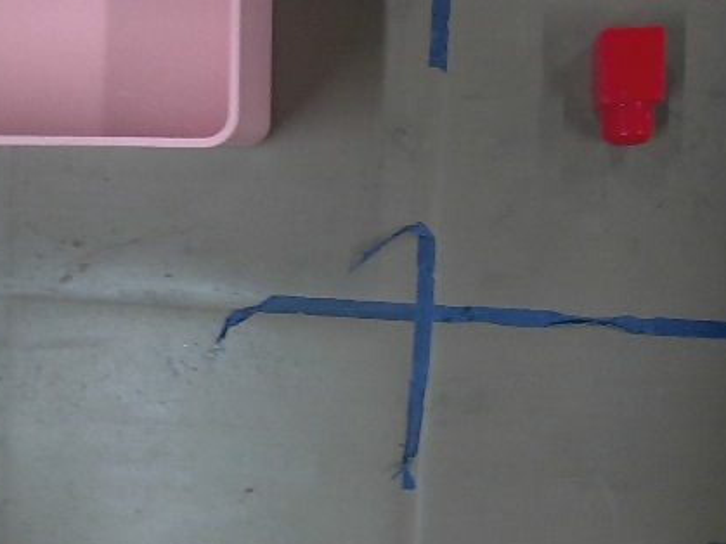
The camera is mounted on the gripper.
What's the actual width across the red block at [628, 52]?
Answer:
3.4 cm
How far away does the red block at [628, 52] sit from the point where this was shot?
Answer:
40.0 cm
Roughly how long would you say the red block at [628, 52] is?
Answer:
5.7 cm
